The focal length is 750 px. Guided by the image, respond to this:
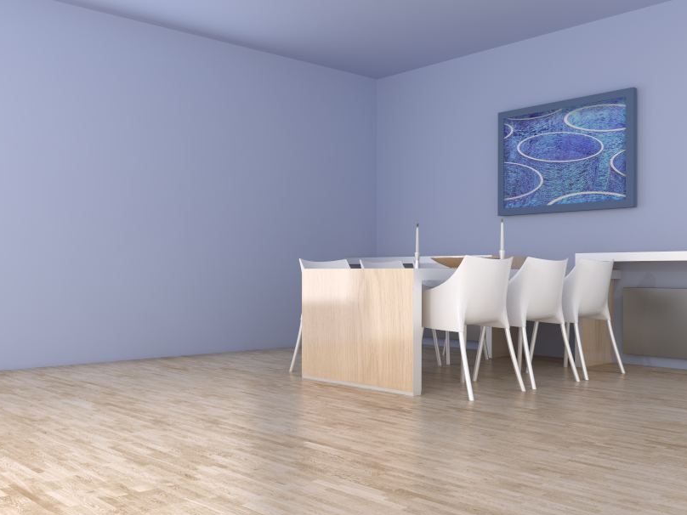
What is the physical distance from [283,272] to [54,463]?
4344mm

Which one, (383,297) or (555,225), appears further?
(555,225)

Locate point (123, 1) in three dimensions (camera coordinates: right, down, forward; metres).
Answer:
(-1.62, -1.89, 5.64)

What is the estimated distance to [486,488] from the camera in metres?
2.40

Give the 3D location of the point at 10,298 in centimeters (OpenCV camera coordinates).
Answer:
(-236, 29, 540)

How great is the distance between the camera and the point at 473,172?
6.88 m

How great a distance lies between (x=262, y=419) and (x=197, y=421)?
0.30 metres

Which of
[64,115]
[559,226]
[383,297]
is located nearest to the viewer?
[383,297]

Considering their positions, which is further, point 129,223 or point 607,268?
point 129,223

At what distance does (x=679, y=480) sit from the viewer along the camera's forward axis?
248 cm

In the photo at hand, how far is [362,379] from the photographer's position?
14.8 ft

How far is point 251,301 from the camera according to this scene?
22.2 feet

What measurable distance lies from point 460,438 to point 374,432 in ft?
1.23

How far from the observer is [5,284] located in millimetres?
5377

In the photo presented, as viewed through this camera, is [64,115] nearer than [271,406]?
No

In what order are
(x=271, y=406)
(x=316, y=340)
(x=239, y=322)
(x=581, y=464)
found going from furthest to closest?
(x=239, y=322), (x=316, y=340), (x=271, y=406), (x=581, y=464)

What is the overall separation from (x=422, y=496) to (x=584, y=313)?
309 centimetres

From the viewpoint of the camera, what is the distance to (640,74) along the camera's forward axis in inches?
224

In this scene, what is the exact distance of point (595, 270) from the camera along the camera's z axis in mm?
4986

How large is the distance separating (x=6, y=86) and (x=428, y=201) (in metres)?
3.77

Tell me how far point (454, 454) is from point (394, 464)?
11.2 inches

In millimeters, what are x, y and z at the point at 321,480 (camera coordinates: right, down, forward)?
(-72, 742, 2496)

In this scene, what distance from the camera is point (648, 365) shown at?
5588 millimetres
